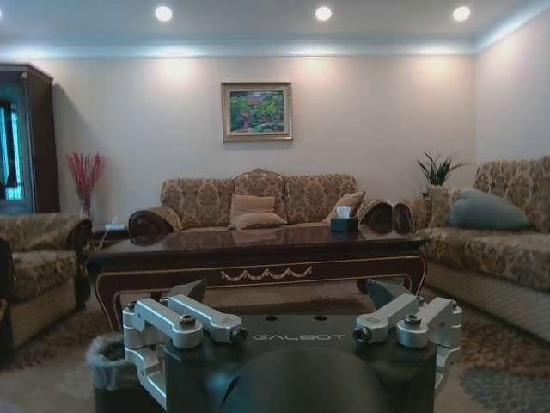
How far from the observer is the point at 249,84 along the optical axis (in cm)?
374.1

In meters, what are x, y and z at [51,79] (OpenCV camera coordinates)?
(-2.340, -1.374, 3.557)

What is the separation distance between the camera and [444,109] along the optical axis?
395.8cm

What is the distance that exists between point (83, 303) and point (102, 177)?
1.743 m

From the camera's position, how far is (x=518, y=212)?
2.171 meters

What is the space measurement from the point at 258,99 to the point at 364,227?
2140 mm

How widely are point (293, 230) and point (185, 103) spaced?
2.219 metres

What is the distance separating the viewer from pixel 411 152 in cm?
393.6

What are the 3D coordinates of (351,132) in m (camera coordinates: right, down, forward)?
(0.934, -0.870, 3.871)

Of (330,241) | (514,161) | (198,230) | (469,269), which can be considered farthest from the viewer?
(198,230)

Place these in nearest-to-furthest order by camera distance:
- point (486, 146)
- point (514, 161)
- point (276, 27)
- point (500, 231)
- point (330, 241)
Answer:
point (330, 241)
point (500, 231)
point (514, 161)
point (276, 27)
point (486, 146)

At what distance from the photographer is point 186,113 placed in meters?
3.717

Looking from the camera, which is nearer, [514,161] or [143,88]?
[514,161]

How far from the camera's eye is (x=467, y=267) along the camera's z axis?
2009 mm

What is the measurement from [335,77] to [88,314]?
11.024 feet

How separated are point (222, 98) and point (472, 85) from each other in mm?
2968

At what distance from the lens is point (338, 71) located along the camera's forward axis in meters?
3.839

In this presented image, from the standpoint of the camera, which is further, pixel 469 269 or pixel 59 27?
pixel 59 27

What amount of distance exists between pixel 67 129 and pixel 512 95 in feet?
15.519

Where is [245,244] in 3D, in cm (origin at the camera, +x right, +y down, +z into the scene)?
(-12.9, 18.5, 172.0)

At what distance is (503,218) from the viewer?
216.9 cm

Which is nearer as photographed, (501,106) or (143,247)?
(143,247)

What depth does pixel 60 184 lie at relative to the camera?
11.907 ft
